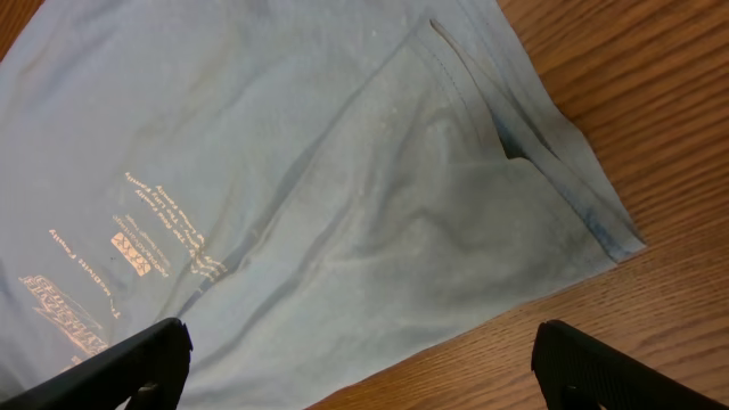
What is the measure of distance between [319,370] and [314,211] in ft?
0.437

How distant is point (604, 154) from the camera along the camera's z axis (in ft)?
0.613

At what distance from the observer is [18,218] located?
1.099 feet

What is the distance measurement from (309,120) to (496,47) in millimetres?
112

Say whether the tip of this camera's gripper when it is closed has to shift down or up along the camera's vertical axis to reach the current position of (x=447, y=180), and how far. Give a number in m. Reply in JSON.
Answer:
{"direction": "up", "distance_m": 0.048}

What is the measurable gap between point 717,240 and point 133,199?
374 millimetres

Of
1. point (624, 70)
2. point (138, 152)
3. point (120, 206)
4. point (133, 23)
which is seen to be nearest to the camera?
point (624, 70)

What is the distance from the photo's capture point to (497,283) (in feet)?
0.737

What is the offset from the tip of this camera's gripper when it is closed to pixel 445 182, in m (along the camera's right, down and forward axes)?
(0.049, -0.047, 0.120)

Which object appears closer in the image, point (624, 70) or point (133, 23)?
point (624, 70)

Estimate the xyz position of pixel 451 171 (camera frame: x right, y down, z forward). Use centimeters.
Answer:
(5.2, -1.8, 21.1)

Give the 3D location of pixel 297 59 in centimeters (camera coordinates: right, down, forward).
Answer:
(-3.7, -8.5, 21.7)

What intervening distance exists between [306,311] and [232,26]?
197 mm

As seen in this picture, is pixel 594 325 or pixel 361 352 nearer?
pixel 594 325

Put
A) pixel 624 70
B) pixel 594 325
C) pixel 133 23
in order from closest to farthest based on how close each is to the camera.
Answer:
pixel 624 70 → pixel 594 325 → pixel 133 23

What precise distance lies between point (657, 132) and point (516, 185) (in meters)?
0.068

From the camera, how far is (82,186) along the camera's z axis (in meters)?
0.299

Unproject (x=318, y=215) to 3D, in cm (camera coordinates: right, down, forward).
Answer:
(-2.8, 0.8, 24.6)

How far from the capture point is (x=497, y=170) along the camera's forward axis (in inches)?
8.03

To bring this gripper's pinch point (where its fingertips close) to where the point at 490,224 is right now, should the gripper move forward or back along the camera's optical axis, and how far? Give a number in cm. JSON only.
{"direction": "forward", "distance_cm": 12.0}

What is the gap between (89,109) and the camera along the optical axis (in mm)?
273

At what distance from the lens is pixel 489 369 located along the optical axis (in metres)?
0.246

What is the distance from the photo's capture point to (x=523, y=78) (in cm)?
18.6

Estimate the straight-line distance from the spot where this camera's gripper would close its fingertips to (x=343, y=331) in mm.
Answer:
185

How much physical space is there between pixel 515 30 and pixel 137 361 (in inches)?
7.87

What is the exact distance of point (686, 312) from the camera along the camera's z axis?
200mm

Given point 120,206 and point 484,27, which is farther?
point 120,206
